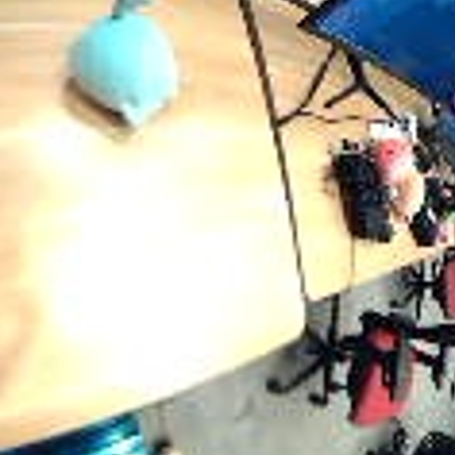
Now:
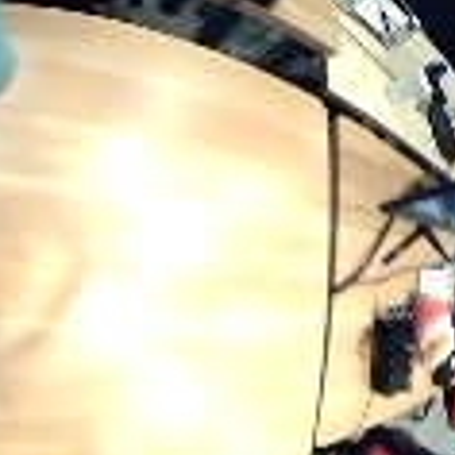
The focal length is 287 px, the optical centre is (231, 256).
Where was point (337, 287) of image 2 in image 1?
[281, 119]
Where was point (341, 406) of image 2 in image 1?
[322, 252]
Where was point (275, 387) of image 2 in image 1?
[235, 204]
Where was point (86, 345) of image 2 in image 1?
[3, 158]
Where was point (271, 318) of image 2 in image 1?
[210, 128]
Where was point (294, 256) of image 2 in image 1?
[221, 74]
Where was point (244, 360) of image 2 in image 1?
[189, 170]
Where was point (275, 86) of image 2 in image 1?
out of view
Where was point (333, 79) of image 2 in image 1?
out of view
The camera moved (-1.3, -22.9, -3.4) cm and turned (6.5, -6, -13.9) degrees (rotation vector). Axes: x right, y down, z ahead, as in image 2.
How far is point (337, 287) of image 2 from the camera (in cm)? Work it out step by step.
Match in image 1: (281, 119)
Lens distortion: too large to triangulate
Estimated depth ~ 56.5 cm
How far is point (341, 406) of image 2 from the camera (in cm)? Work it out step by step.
Match in image 1: (322, 252)
Lens distortion: too large to triangulate
Estimated depth ~ 57.5 cm
